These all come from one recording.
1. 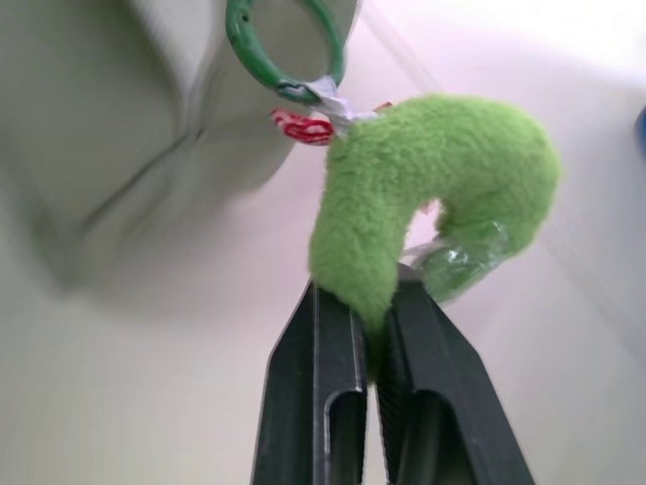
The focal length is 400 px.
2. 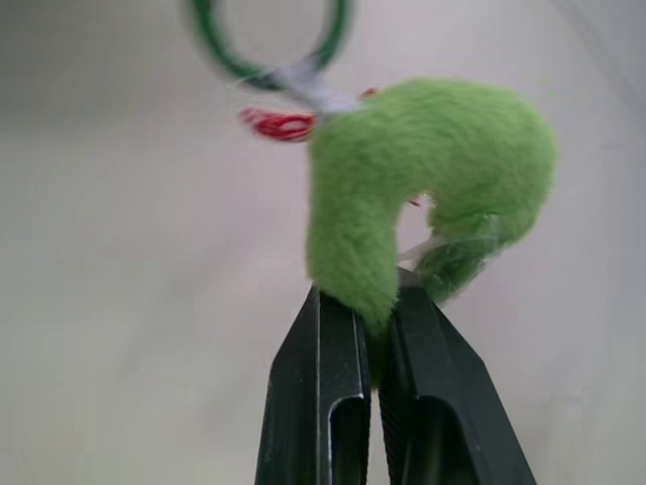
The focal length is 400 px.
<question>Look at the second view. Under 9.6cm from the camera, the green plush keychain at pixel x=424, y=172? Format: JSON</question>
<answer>{"answer": true}</answer>
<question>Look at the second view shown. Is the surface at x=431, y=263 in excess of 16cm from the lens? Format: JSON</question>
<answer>{"answer": false}</answer>
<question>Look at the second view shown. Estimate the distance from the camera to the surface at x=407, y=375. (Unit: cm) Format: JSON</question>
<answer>{"answer_cm": 6.2}</answer>
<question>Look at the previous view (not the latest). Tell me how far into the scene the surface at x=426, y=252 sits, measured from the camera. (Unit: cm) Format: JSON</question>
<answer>{"answer_cm": 9.4}</answer>
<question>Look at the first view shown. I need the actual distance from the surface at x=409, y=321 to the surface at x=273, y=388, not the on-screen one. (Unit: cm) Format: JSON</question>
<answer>{"answer_cm": 2.5}</answer>
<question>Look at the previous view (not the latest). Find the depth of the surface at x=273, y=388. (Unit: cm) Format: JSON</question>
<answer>{"answer_cm": 6.0}</answer>
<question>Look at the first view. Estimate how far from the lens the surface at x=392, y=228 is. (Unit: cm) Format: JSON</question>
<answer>{"answer_cm": 7.3}</answer>
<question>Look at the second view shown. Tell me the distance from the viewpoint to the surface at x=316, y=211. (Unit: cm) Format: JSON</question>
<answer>{"answer_cm": 7.1}</answer>
